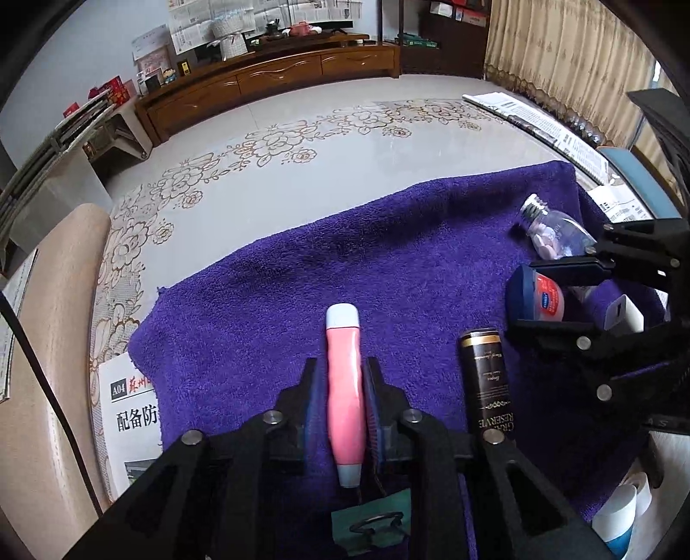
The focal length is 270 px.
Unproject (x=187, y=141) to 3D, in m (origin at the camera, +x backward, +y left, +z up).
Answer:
(-1.173, 0.910, 0.939)

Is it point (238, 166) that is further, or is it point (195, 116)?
point (195, 116)

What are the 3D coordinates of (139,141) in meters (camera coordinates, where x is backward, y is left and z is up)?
(-1.074, 1.269, 0.999)

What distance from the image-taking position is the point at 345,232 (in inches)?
5.36

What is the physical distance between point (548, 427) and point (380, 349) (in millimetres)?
112

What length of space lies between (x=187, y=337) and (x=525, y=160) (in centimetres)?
36.2

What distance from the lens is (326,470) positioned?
10.5 cm

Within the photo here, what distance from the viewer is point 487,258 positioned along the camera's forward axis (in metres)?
0.154

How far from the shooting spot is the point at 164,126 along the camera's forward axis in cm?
116.0

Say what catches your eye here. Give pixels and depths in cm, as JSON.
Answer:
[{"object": "jar", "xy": [556, 235], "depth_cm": 13.4}, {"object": "purple towel", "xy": [388, 241], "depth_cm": 15.0}]

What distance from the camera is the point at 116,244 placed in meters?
0.201

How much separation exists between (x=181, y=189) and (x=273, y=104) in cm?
153.6

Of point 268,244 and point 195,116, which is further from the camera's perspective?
point 195,116

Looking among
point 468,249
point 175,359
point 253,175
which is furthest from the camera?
point 253,175

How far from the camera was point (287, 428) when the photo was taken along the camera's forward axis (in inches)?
2.98

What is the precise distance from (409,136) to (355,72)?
1834mm

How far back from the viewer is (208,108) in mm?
1225

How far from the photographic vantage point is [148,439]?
4.58 inches
